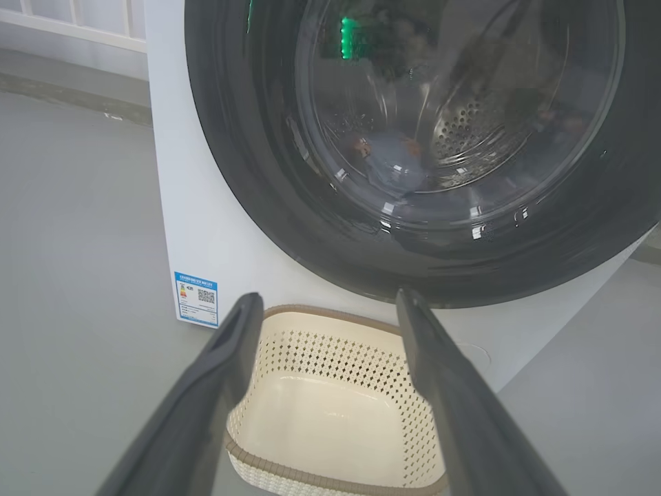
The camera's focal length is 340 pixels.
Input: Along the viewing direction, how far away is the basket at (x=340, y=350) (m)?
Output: I'd say 0.522m.
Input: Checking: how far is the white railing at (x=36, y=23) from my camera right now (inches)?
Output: It's roughly 39.5in from the lens.
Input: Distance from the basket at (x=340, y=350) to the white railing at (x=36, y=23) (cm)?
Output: Straight line: 136.3cm.
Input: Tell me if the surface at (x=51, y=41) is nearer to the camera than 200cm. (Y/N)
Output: Y
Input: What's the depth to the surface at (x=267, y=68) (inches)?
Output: Depth: 12.4in.
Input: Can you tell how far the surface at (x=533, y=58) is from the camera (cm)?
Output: I'd say 28.6cm.
